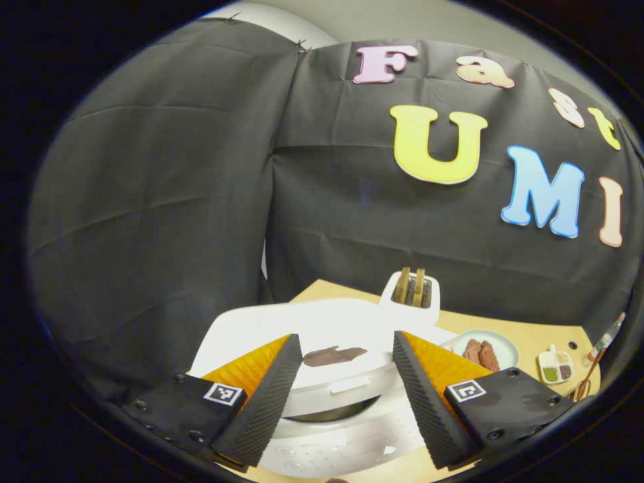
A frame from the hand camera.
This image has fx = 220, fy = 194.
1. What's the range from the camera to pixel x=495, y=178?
I'd say 51cm.
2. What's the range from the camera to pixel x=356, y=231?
I'd say 80cm.
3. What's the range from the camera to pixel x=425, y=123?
I'd say 58cm.
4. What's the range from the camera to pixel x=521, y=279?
I'd say 50cm.
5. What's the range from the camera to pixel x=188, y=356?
I'd say 73cm.
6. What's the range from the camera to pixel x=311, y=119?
I'd say 82cm.
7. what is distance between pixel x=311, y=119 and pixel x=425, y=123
It's about 50cm.
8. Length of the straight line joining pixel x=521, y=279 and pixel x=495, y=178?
About 42cm.
